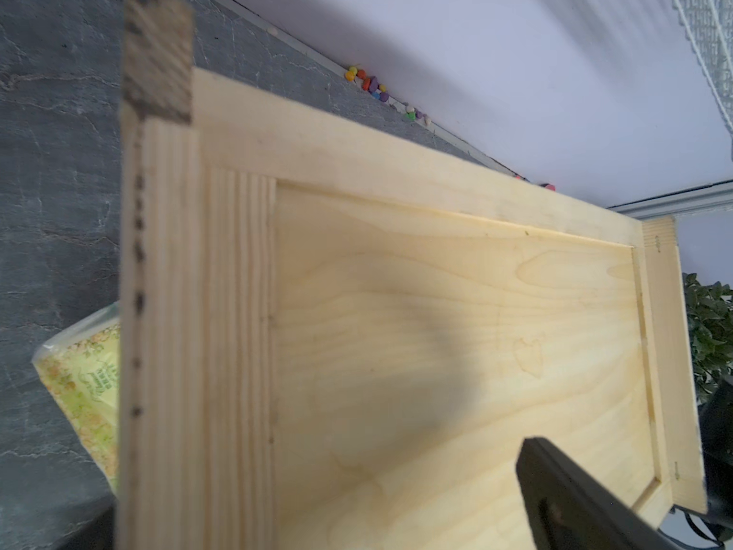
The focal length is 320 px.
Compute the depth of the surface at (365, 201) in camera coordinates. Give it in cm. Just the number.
8.9
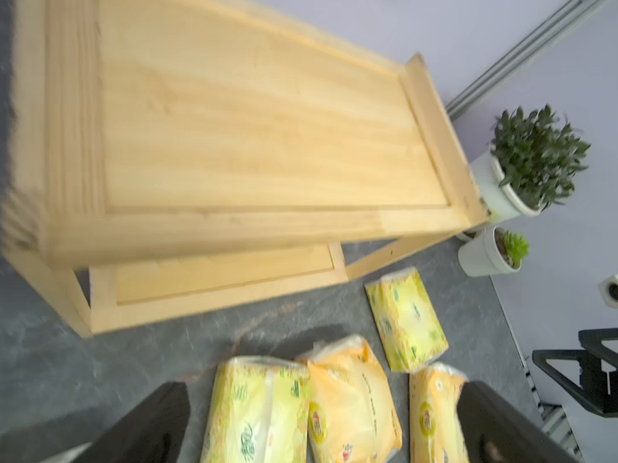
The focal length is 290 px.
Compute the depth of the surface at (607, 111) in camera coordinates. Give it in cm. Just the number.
55.1
